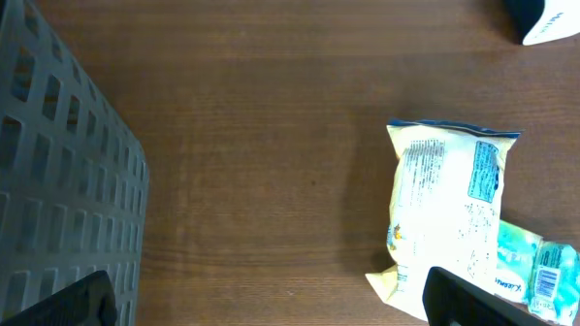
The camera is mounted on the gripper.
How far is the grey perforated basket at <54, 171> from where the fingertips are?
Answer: ~15.8 centimetres
